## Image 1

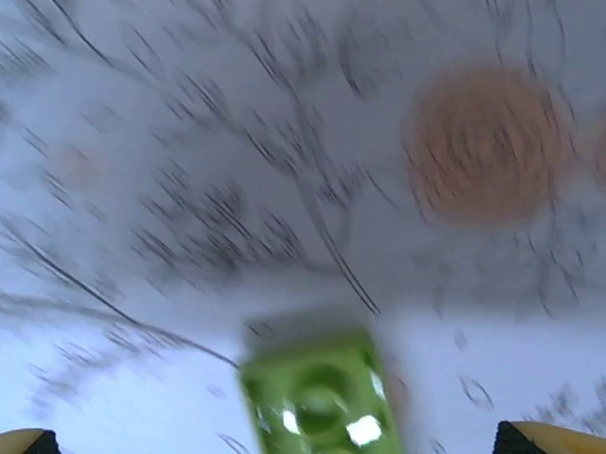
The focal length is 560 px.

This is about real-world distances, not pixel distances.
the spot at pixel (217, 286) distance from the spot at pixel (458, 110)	70 millimetres
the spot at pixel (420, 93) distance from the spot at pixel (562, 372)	79 millimetres
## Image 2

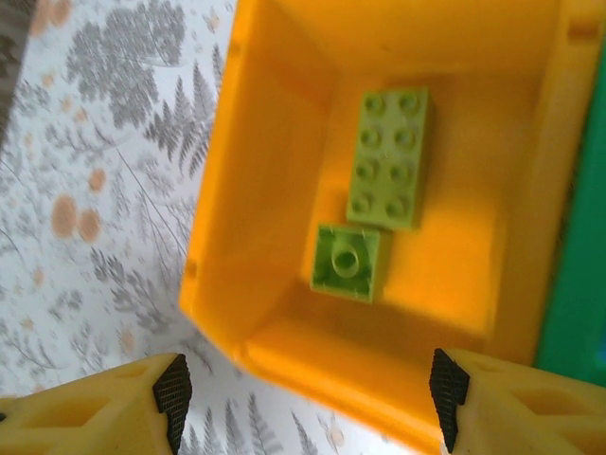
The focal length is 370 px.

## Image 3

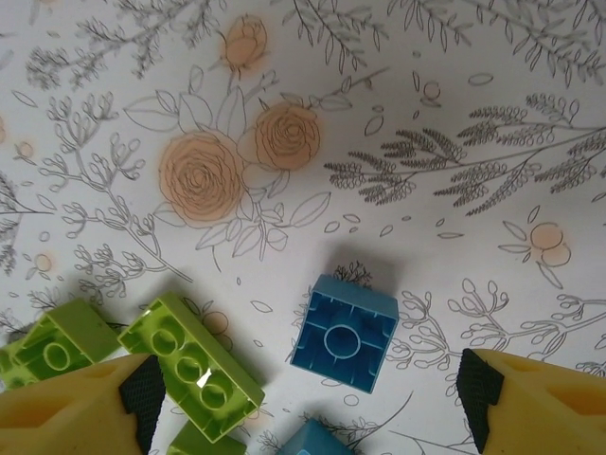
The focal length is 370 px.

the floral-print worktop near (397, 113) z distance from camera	137 millimetres
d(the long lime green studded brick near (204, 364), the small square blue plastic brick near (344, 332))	66 millimetres
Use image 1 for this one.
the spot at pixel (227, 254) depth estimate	132 millimetres
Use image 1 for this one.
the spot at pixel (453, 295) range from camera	138 millimetres
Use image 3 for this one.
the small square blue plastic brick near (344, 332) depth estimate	142 millimetres
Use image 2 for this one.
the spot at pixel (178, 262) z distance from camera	259 millimetres
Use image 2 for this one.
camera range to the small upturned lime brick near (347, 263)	176 millimetres
